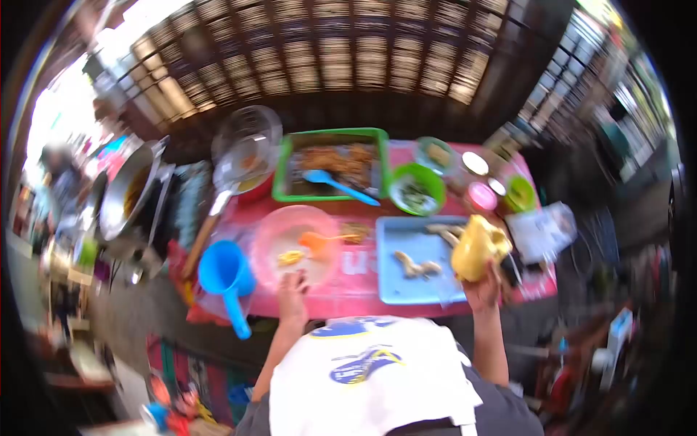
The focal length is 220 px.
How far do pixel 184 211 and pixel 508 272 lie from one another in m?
1.13

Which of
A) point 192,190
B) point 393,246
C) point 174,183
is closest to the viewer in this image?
point 393,246

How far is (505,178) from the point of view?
0.65 m

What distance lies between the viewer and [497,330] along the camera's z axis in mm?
292

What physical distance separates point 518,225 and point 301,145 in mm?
785

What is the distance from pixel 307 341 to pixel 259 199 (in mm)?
534

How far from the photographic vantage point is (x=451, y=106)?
38.03 inches

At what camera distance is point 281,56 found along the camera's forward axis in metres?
0.78

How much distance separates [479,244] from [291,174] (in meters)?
0.60

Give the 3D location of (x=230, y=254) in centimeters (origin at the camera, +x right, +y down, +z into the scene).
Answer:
(-29.9, 8.7, 51.6)

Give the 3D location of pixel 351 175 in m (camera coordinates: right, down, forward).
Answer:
(0.016, -0.140, 0.681)

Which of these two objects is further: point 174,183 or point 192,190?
point 192,190

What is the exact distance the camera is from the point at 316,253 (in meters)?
0.58

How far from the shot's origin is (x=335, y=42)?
728 mm

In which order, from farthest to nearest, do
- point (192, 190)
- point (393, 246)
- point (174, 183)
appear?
point (192, 190) > point (174, 183) > point (393, 246)

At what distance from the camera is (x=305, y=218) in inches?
22.89

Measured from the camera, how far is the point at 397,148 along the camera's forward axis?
2.322 ft

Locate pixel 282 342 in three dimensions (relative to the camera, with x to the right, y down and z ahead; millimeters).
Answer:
(-118, 226, 358)

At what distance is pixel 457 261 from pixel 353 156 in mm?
505

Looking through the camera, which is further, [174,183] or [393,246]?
[174,183]

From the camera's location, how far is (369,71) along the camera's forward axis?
2.892ft

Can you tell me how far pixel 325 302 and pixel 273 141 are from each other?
1.584 feet

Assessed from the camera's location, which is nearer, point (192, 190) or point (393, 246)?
point (393, 246)
